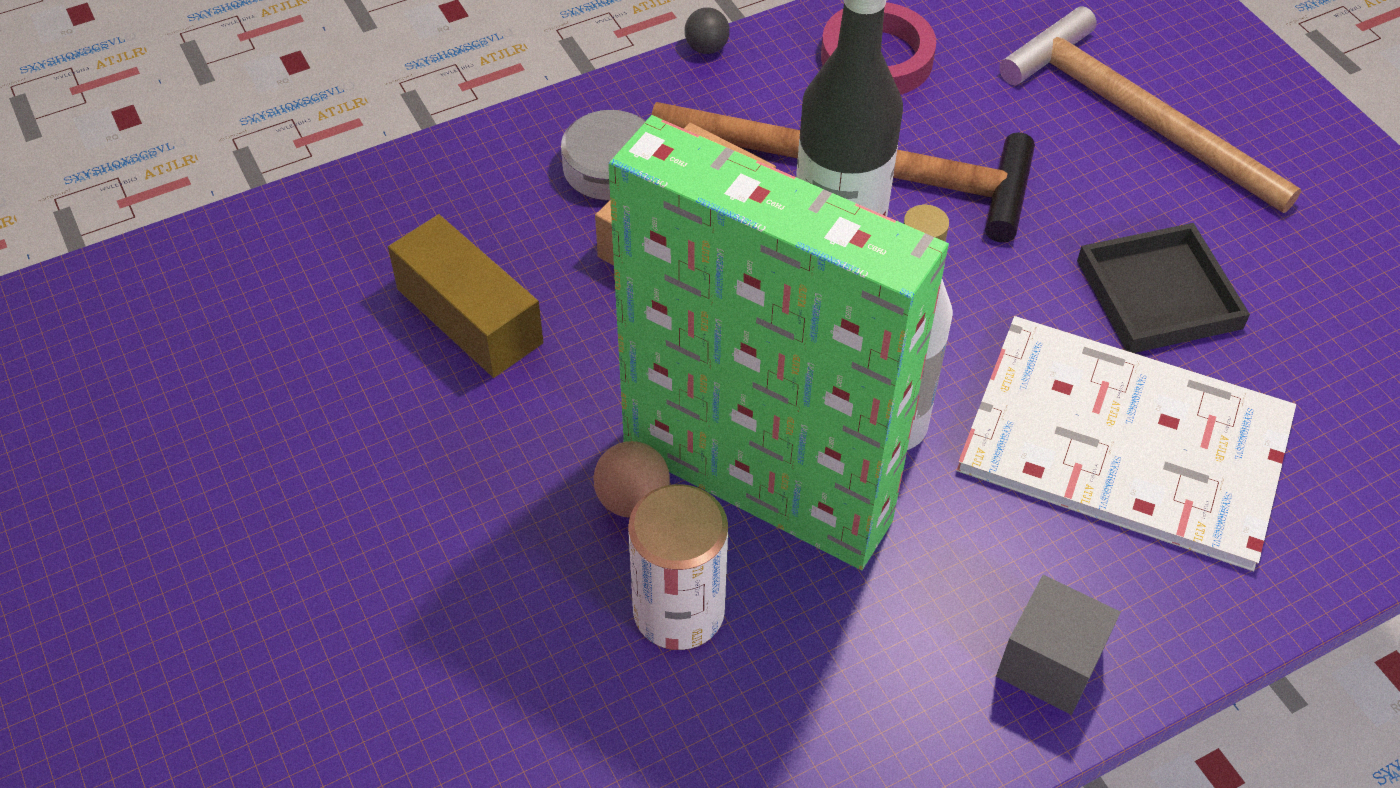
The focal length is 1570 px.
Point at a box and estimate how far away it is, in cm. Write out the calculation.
Position in the image: (769, 335)
Endpoints: (615, 281), (914, 410)
Size in the image = sqrt((914 - 615)^2 + (410 - 281)^2) = 326 px
True size ≈ 21.7 cm
Distance from the camera = focal length * true size / size in the image = 1570 * 21.7 / 326 = 104.5 cm
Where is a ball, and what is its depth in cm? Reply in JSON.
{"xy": [707, 30], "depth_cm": 145.6}
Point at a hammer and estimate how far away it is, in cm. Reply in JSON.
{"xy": [908, 164], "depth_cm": 137.3}
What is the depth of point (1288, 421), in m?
1.224
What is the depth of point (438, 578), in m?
1.150
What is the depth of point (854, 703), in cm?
109.4
